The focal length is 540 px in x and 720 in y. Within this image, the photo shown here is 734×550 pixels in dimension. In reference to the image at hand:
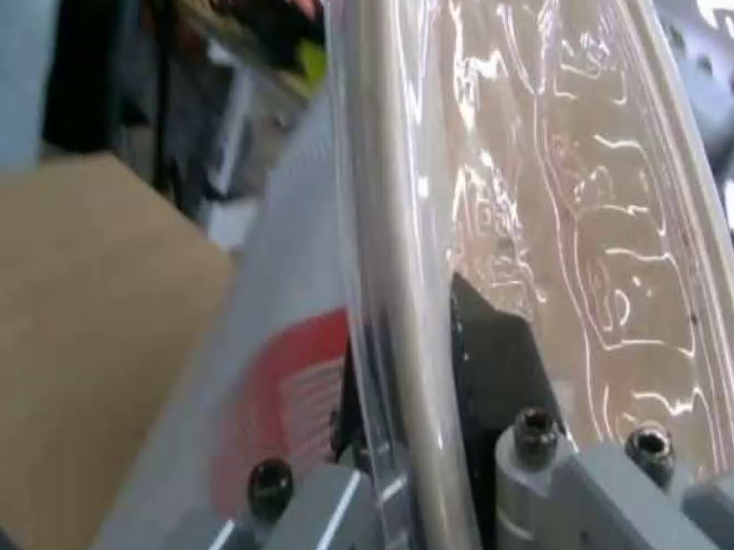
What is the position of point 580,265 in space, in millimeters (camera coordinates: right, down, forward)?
(74, -2, 183)

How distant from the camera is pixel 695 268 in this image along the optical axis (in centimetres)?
18.5

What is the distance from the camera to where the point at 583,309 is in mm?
184

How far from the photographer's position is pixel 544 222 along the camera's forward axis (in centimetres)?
18.2

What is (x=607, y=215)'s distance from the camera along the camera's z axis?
0.184 m

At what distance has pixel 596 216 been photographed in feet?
0.603

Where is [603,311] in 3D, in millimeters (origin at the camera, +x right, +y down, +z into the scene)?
(82, 10, 184)

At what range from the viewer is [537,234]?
7.14 inches

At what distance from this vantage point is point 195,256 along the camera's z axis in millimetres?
509

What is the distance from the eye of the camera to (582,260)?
184mm

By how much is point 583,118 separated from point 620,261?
39 millimetres

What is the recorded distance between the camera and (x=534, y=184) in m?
0.182

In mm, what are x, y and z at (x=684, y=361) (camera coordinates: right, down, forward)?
(110, 22, 182)
